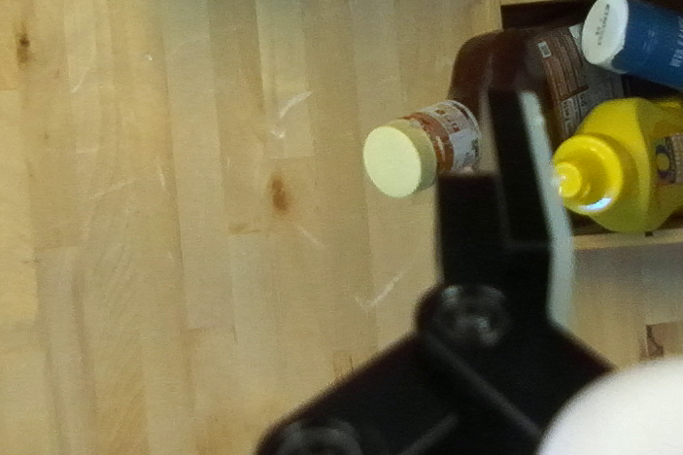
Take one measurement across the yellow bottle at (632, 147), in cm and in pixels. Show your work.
Real size ≈ 7.0 cm
Edge pixels: (615, 100), (661, 224)
Apparent size = √((661 - 615)² + (224 - 100)²) = 132 px
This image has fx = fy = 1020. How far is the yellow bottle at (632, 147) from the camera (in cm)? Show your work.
Depth = focal length · real size / apparent size = 1020 · 7.0 / 132 = 54.1 cm
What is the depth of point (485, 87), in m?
0.507
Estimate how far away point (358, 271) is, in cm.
62.4
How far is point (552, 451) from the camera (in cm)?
8.9
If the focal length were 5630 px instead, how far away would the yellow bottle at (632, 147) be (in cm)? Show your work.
Depth = focal length · real size / apparent size = 5630 · 7.0 / 132 = 298.6 cm
